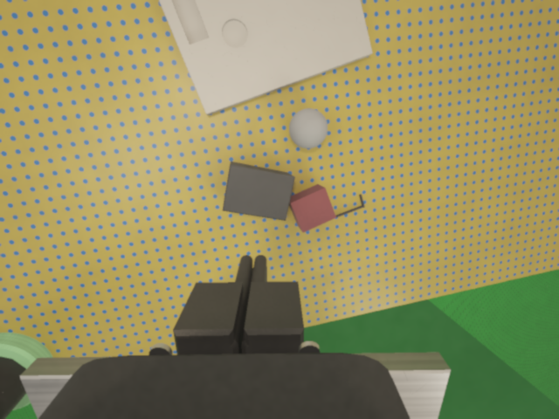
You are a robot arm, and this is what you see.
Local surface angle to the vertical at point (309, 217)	90°
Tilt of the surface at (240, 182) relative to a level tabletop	0°
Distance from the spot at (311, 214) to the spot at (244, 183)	8.4 centimeters
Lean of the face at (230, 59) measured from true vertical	90°
